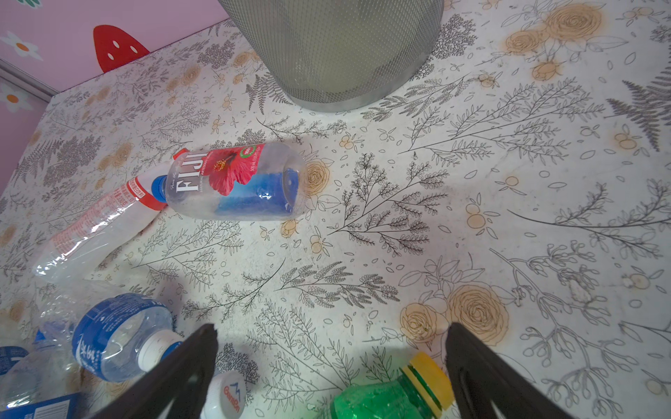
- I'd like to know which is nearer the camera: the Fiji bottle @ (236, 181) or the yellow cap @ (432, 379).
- The yellow cap is closer to the camera.
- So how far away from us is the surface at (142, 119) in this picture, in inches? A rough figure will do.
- Close to 16 in.
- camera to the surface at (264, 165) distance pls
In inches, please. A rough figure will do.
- It's about 8 in away.
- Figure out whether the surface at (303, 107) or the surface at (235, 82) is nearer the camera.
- The surface at (303, 107) is nearer.
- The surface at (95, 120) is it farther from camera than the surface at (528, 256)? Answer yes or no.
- Yes
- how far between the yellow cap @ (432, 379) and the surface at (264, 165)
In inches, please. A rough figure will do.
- 7 in or so.
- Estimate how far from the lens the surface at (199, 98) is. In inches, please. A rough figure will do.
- Its depth is about 15 in.
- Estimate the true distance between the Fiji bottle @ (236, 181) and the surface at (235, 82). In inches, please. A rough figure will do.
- I'd say 9 in.
